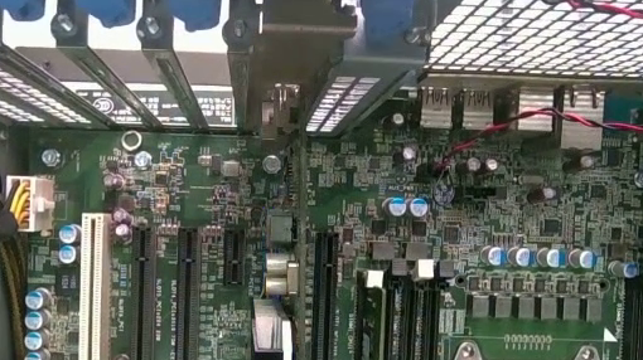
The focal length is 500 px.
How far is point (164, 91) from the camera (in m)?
0.161
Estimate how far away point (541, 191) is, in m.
0.217
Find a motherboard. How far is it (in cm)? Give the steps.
Pixel: (446, 280)
Endpoints: (31, 256), (629, 305)
Size in the image = √((629 − 31)² + (305 − 256)²) = 600 px
Real size ≈ 27.6 cm
Distance from the camera = focal length × real size / size in the image = 500 × 27.6 / 600 = 23.0 cm
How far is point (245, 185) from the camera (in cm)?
22.6
